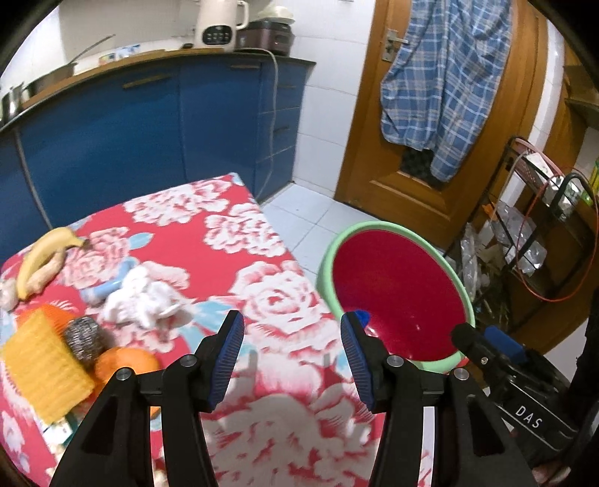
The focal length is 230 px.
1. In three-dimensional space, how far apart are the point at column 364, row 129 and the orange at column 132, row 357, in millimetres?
Around 1213 mm.
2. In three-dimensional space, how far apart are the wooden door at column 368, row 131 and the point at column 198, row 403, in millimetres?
Around 1216 mm.
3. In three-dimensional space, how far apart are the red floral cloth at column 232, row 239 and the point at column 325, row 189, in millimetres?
Around 1195 mm.
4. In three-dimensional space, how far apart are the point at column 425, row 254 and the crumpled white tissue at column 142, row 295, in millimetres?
Around 408 mm.
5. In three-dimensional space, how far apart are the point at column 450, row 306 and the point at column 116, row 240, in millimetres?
Around 521 mm.
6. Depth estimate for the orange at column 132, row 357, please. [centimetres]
Around 13.9 cm.
